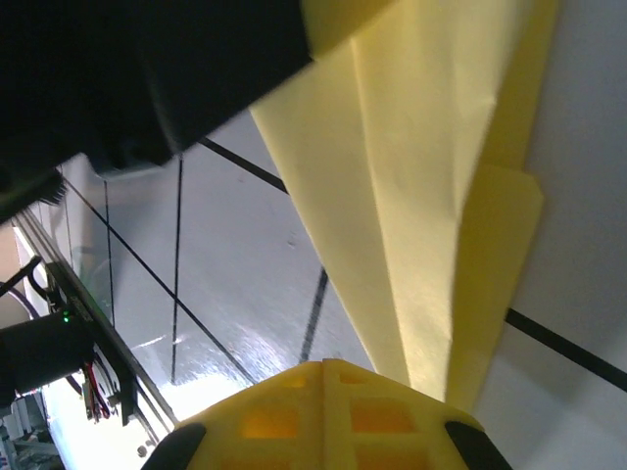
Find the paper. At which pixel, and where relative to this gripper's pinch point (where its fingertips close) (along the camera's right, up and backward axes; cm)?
(421, 176), offset (2.6, 5.1, -0.8)

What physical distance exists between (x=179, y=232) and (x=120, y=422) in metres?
0.24

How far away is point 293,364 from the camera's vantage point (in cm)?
16.0

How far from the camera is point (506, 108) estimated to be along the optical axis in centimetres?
8.4

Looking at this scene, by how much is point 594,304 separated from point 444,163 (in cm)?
4.5

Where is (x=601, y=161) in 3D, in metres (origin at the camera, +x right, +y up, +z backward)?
(0.056, 0.015, -0.075)

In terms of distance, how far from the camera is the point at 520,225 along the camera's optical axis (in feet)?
0.29

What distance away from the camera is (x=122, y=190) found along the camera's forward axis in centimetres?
24.7

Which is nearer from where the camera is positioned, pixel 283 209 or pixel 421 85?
pixel 421 85

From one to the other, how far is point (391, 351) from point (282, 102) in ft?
0.29

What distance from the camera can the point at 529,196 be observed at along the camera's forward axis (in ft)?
0.28

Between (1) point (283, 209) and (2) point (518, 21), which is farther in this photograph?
(1) point (283, 209)

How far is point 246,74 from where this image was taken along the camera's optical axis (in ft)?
0.24

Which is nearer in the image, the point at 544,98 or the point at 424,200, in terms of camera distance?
the point at 544,98

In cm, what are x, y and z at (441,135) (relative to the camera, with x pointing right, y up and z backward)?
(3.2, 2.6, -9.5)

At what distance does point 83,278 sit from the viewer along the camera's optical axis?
1.184 ft

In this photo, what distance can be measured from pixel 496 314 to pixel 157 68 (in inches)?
3.66

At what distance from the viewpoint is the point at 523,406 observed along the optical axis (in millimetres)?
96
